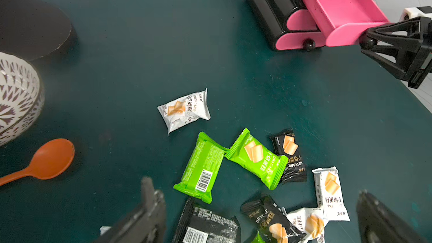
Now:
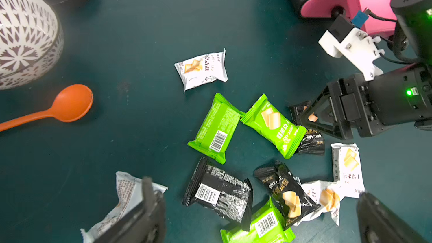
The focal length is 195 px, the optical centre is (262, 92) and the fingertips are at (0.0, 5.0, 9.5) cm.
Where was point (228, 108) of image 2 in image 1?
[212, 146]
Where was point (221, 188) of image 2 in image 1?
[208, 229]
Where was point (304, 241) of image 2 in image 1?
out of view
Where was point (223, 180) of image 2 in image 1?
[210, 221]
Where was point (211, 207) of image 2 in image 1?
out of view
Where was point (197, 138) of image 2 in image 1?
[182, 180]
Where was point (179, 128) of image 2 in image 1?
[164, 171]
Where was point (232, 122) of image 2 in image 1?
[216, 159]
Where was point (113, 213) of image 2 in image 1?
out of view
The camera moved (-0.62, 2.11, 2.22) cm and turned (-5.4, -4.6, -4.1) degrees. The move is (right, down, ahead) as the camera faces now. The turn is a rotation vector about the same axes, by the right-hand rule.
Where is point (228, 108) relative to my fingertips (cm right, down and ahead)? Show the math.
Same point in image 1: (212, 146)
Lens distortion: small, but non-square pixels can throw off triangulation
Estimated depth ≈ 27.8 cm
Right of the camera ≈ -4.7 cm
Down from the camera ≈ 2.1 cm
From the fingertips = (right, down, depth) − fingertips = (-4.7, 2.1, 27.8) − (0.0, 5.0, 9.5) = (-4.7, -2.9, 18.3) cm
Between the fingers? no
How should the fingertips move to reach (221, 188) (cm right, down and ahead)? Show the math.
Same point in image 1: (208, 229)
Lens distortion: small, but non-square pixels can throw off triangulation
Estimated depth ≈ 22.4 cm
Right of the camera ≈ -4.7 cm
Down from the camera ≈ 10.3 cm
From the fingertips = (right, down, depth) − fingertips = (-4.7, 10.3, 22.4) − (0.0, 5.0, 9.5) = (-4.7, 5.3, 12.9) cm
Between the fingers? no
